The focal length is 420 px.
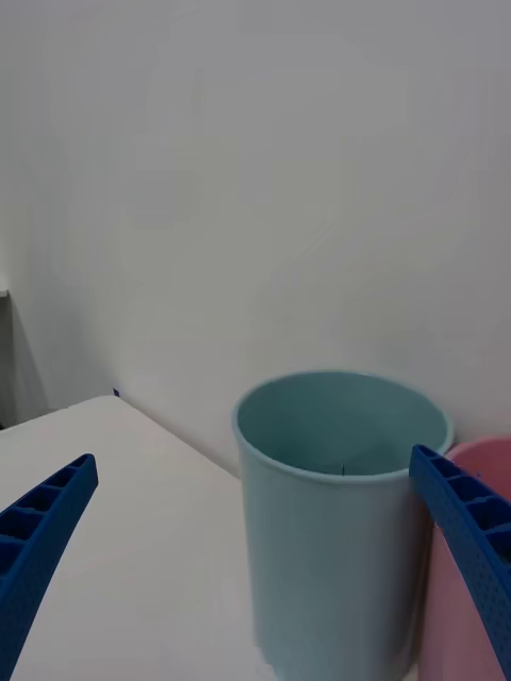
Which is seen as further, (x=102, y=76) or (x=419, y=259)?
(x=102, y=76)

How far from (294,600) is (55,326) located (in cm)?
98.5

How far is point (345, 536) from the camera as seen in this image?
269mm

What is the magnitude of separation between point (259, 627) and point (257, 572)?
68 mm

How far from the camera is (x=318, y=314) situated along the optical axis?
42.9 centimetres

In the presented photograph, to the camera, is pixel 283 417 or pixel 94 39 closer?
pixel 283 417

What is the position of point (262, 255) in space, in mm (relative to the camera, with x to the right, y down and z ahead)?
(13, -98, 468)

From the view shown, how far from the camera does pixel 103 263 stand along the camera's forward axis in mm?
783

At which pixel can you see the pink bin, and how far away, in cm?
(447, 617), 22.2 cm

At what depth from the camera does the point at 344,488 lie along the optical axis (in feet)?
0.832

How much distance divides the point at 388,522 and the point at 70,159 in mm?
816

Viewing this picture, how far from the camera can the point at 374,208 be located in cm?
35.5

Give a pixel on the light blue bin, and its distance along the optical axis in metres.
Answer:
(329, 500), 0.259 metres

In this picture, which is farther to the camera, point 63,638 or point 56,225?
point 56,225

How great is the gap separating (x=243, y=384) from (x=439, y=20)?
41.2cm

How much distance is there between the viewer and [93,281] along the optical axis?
842 mm

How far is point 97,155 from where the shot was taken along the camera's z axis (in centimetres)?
70.1

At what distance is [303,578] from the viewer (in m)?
0.295

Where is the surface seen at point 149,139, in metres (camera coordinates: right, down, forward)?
(-0.141, -0.284, 0.578)
